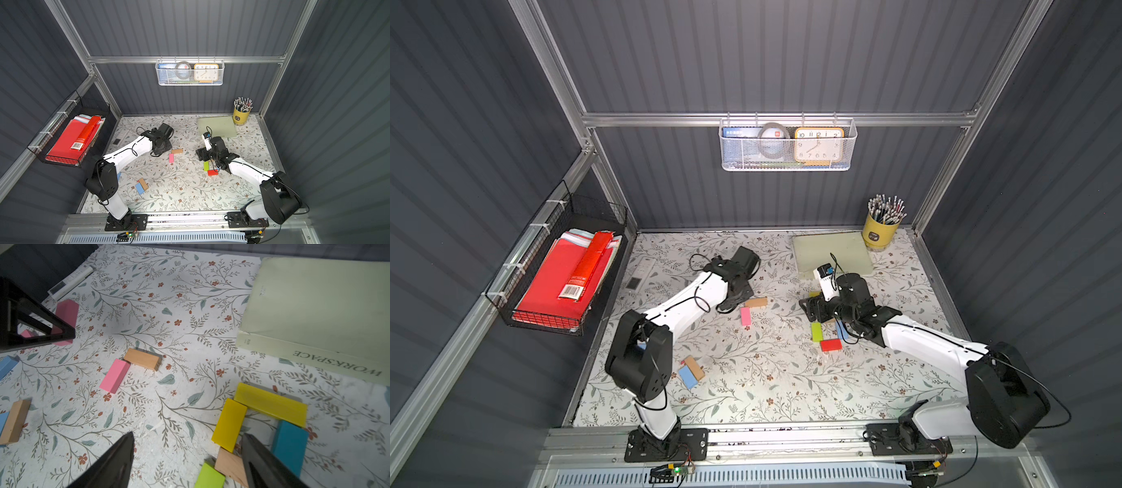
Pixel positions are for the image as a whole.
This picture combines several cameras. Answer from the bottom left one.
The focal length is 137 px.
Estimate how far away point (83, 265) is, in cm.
50.7
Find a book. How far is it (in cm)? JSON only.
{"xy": [317, 307], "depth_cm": 20.6}
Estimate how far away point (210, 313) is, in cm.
29.8
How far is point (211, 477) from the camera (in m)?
0.170
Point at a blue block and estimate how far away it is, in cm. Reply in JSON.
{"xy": [290, 442], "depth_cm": 16.9}
